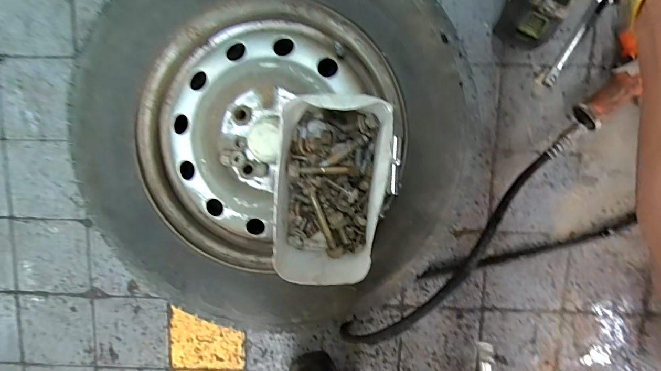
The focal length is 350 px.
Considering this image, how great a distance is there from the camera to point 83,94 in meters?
0.487

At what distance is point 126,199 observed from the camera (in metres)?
0.499

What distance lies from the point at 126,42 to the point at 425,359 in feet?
2.453

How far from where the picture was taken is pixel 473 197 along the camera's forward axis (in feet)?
2.153

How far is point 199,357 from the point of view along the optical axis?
0.712 m

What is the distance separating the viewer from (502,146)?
2.099 feet

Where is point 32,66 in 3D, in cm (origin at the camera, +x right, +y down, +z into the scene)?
(-54.6, -21.8, 64.0)

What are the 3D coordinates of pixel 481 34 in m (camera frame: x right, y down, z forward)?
(0.268, -0.268, 0.619)

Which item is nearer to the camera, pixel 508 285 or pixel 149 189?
pixel 149 189

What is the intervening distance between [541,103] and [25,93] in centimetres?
95.3

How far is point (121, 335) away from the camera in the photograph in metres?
0.710

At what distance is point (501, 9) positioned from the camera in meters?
0.608

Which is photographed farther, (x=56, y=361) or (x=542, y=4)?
(x=56, y=361)

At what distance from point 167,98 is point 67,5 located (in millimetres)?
323

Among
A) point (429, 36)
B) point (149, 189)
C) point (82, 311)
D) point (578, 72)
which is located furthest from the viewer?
point (82, 311)

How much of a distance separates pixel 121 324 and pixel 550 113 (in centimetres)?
92.2

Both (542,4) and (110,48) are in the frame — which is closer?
(110,48)

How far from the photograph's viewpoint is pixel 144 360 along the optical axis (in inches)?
28.44

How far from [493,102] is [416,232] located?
12.27 inches

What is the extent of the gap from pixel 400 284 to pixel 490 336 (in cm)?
30.3

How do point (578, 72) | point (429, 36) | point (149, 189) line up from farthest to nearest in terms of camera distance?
point (578, 72) > point (149, 189) > point (429, 36)

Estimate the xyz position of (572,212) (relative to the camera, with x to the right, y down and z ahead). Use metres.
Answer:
(0.450, 0.050, 0.649)

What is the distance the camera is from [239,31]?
0.511 m
